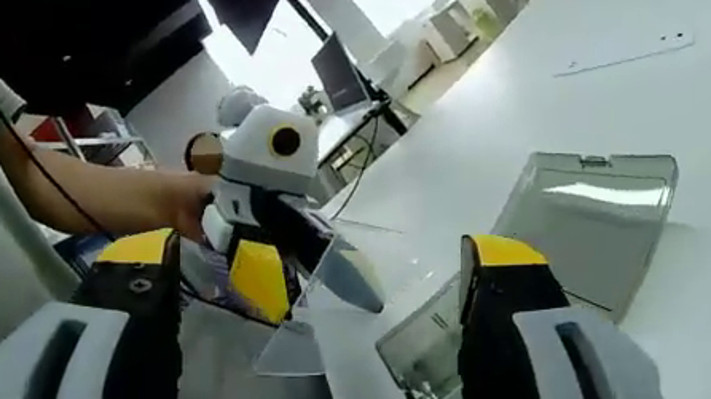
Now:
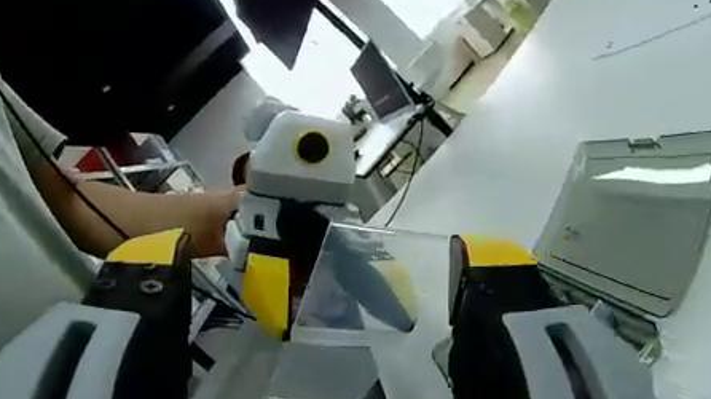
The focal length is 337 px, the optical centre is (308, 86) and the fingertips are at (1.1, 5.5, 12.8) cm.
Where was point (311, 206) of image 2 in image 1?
[276, 195]
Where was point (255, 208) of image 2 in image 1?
[231, 194]
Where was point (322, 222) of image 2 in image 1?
[292, 212]
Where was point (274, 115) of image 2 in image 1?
[251, 107]
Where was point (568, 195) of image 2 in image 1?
[515, 204]
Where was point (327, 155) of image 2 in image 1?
[298, 149]
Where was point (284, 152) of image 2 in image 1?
[259, 143]
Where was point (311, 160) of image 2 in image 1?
[283, 153]
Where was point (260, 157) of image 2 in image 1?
[235, 145]
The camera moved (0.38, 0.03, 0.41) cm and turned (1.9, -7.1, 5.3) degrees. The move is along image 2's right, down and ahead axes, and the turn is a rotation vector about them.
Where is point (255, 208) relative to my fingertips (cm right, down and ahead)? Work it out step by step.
In image 1: (231, 194)
Lens distortion: too large to triangulate
Depth ≈ 20.8 cm
Right of the camera ≈ -3.5 cm
Down from the camera ≈ 7.9 cm
From the fingertips = (right, down, depth) − fingertips = (-3.5, 7.9, 20.8) − (1.1, 5.5, 12.8) = (-4.6, 2.4, 8.0) cm
Between the fingers? no
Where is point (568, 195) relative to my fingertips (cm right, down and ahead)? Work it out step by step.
In image 1: (515, 204)
Lens distortion: too large to triangulate
Depth ≈ 22.5 cm
Right of the camera ≈ 23.4 cm
Down from the camera ≈ 9.8 cm
From the fingertips = (right, down, depth) − fingertips = (23.4, 9.8, 22.5) − (1.1, 5.5, 12.8) = (22.3, 4.3, 9.7) cm
Between the fingers? no
